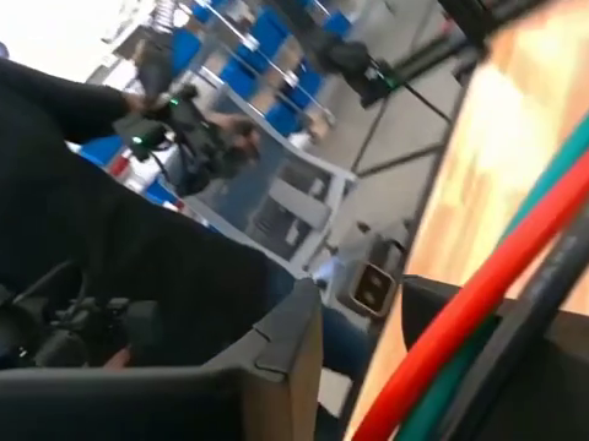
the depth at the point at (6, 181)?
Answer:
Around 22.4in.
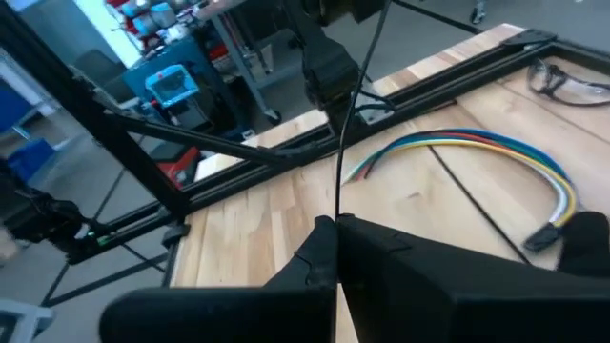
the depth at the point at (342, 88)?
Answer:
Around 19.1in.
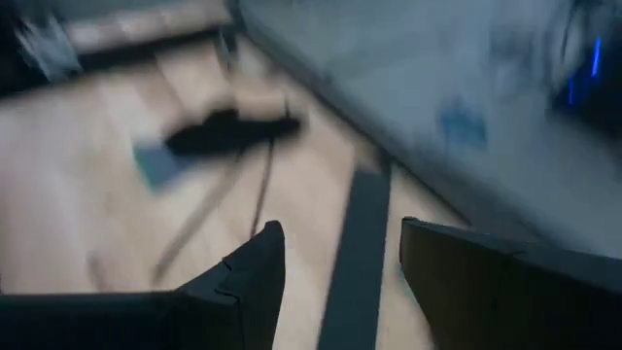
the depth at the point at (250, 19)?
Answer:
Around 24.6in.
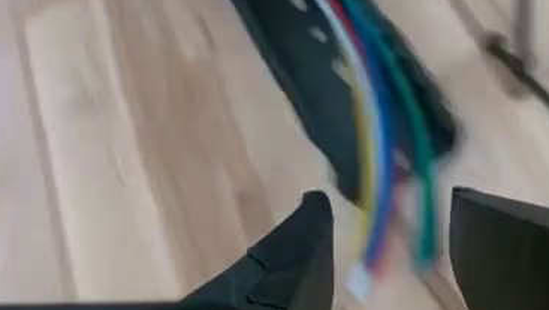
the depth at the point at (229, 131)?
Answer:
Around 9.7in.
